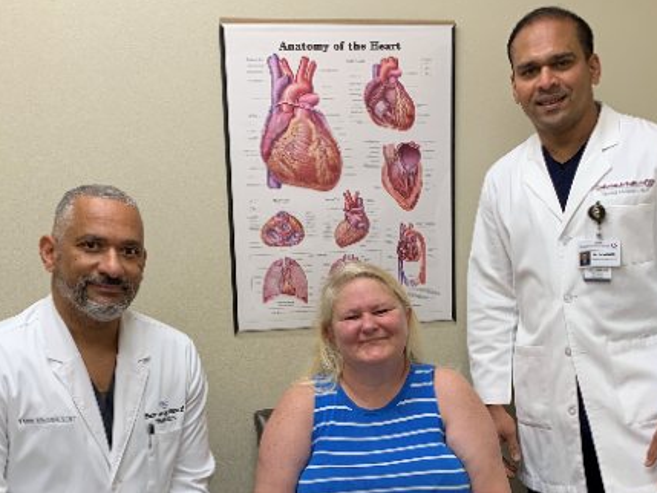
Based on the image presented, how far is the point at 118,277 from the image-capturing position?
175 centimetres

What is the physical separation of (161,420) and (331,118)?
1.00 m

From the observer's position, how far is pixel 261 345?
2376 millimetres

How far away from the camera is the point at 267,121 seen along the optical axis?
7.59 ft

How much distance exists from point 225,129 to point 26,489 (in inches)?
42.7

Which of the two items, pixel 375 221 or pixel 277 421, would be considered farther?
pixel 375 221

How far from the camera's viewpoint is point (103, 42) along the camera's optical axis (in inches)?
87.8

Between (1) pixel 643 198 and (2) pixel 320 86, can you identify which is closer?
(1) pixel 643 198

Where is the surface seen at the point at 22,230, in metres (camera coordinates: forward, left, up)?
(2.24, 0.83, 0.04)

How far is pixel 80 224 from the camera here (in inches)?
69.3

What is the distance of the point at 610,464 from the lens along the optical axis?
188 cm

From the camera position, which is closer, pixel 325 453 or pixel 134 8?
pixel 325 453

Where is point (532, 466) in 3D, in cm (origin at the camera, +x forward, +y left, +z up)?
(206, -53, -58)

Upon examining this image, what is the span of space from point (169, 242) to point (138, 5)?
65cm

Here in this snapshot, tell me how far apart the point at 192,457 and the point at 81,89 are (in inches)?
40.9

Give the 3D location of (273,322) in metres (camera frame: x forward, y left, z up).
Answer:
(2.38, 0.16, -0.22)

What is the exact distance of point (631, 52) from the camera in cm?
244

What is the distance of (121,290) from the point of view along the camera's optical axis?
1769mm

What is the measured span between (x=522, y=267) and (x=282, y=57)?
0.90 metres

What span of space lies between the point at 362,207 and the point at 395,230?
0.12 metres

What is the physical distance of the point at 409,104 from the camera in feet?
7.76
